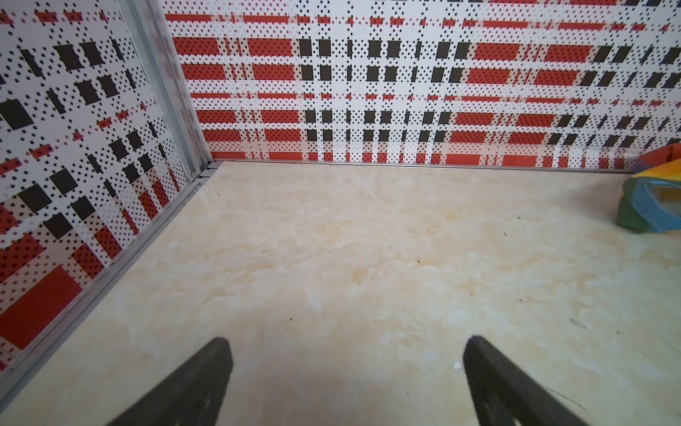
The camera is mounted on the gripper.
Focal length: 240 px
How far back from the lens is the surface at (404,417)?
The camera sees the surface at (404,417) at a depth of 168 mm.
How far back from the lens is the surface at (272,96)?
The camera sees the surface at (272,96) at a depth of 439 mm.
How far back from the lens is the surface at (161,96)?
The camera sees the surface at (161,96) at a depth of 407 mm.
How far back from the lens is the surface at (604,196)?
The camera sees the surface at (604,196) at a depth of 371 mm.
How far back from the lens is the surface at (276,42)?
The camera sees the surface at (276,42) at a depth of 389 mm.
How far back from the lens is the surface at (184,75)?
The camera sees the surface at (184,75) at a depth of 419 mm.
